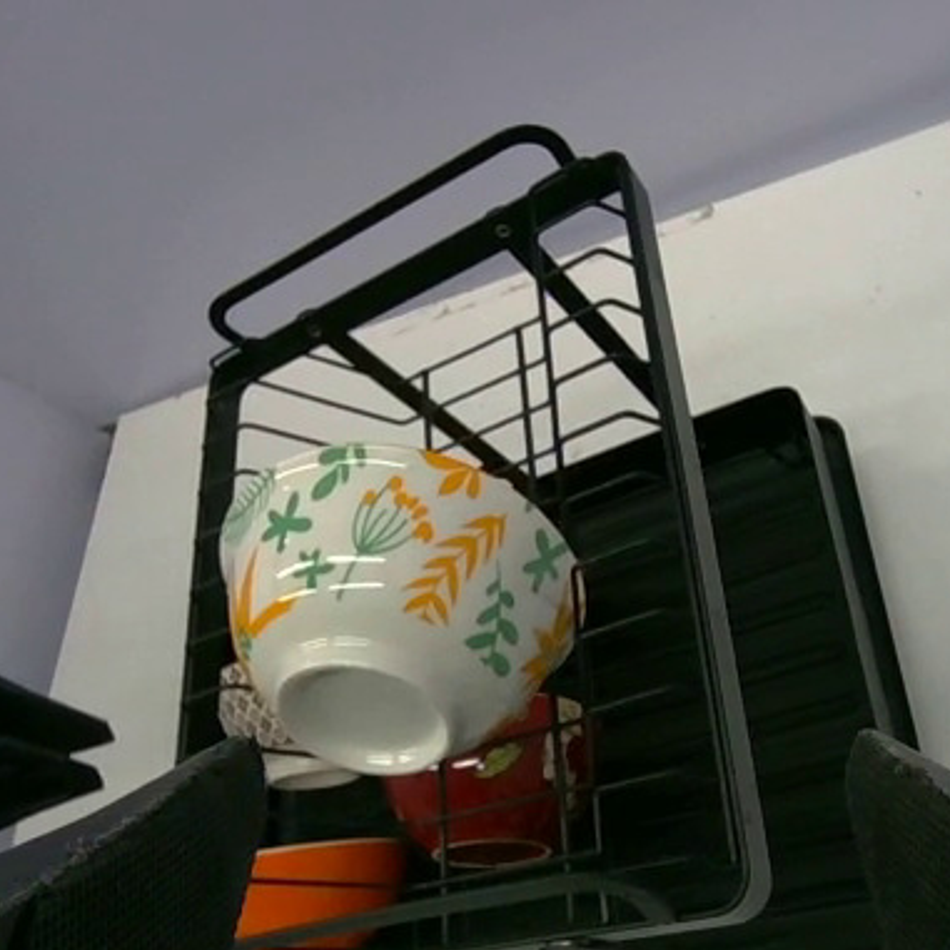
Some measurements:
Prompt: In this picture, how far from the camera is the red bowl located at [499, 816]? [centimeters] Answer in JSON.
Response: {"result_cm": 47}

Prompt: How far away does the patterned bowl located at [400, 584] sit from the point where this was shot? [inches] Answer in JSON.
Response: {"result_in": 10}

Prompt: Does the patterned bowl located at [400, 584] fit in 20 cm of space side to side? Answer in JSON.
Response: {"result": true}

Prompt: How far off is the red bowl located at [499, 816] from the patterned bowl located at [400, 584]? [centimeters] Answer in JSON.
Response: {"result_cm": 23}

